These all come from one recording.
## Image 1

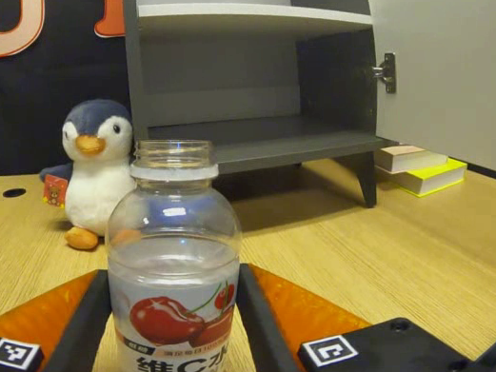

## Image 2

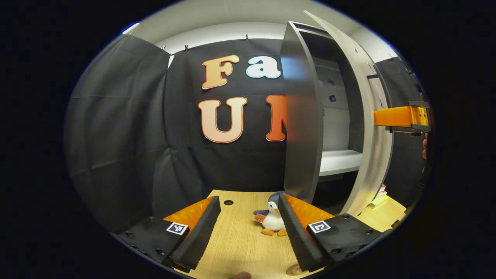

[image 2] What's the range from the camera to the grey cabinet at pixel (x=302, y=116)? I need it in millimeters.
369 millimeters
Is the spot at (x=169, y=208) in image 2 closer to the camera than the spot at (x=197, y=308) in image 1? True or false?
false
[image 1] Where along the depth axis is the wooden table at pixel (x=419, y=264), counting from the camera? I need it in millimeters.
347 millimeters
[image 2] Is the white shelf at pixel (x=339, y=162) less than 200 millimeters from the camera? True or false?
false
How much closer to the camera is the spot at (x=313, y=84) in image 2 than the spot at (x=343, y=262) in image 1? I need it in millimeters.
125 millimeters
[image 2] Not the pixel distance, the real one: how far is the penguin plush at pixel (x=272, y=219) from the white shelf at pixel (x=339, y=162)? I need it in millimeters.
333 millimeters
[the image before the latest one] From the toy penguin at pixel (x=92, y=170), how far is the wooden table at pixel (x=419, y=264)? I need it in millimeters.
461 millimeters
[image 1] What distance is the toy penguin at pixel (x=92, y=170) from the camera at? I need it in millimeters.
374 millimeters
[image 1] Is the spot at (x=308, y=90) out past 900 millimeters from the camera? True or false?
false
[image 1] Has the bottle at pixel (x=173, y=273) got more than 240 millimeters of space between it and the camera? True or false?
false
